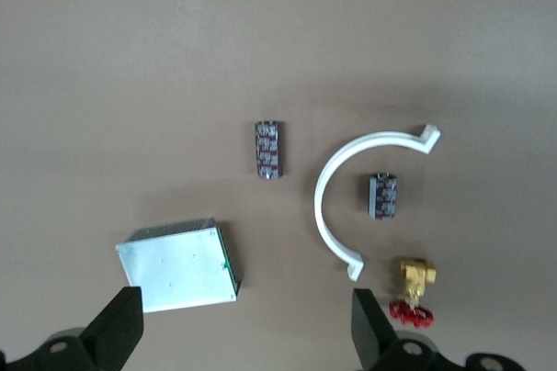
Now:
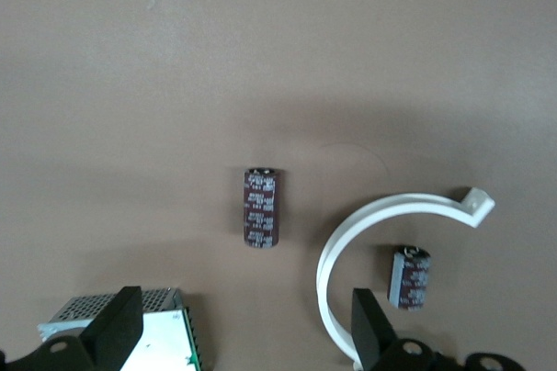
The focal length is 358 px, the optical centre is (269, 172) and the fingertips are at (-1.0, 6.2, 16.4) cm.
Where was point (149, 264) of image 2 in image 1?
[189, 200]
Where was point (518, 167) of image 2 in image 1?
[461, 106]
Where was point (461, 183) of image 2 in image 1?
[418, 121]
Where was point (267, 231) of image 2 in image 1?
[274, 166]
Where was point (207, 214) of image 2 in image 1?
[229, 159]
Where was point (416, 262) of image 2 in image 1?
[386, 182]
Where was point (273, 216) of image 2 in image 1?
[277, 154]
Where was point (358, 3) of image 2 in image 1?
out of view
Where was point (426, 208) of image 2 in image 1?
[390, 141]
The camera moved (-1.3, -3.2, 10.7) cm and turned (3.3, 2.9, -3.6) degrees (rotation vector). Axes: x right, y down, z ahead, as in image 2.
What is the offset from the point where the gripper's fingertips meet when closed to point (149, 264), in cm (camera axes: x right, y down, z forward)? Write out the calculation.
Same point in image 1: (189, 200)
Lens distortion: small
With the camera's turn undone = (189, 200) rotated by (-3.3, -2.9, 3.6) degrees = (167, 216)
Disparity in y = 216 − 264 = -48 px
Pixels from centre = 216 − 172 = 44 px
Depth = (focal length × move down − pixels from centre × move ahead) ÷ disparity = (358 × (-3.2) − 44 × 10.7) ÷ (-48) = (-1145.6 − 470.8) ÷ (-48) = -1616.4 ÷ (-48) = 33.7 cm
Right of the camera = (x − centre x) × depth ÷ focal length = (149 − 269) × 33.7 ÷ 358 = -11.3 cm
Down from the camera = (y − centre y) × depth ÷ focal length = (264 − 172) × 33.7 ÷ 358 = 8.7 cm
From the fingertips = (right, down, depth) − fingertips = (-11.3, 8.7, 33.7) − (-1.0, 6.2, 16.4) = (-10.3, 2.5, 17.3) cm
Is that point where the fingertips would close? no
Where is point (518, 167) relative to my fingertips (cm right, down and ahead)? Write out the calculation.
Same point in image 1: (461, 106)
Lens distortion: small
With the camera's turn undone = (461, 106) rotated by (-3.3, -2.9, 3.6) degrees = (440, 140)
Disparity in x = 440 − 518 = -78 px
Pixels from centre = 440 − 269 = 171 px
Depth = (focal length × move right − pixels from centre × move ahead) ÷ disparity = (358 × (-1.3) − 171 × 10.7) ÷ (-78) = (-465.4 − 1829.7) ÷ (-78) = -2295.1 ÷ (-78) = 29.4 cm
Right of the camera ≈ 20.7 cm
Down from the camera ≈ -0.4 cm
From the fingertips = (right, down, depth) − fingertips = (20.7, -0.4, 29.4) − (-1.0, 6.2, 16.4) = (21.7, -6.6, 13.0) cm
Is that point where the fingertips would close? no
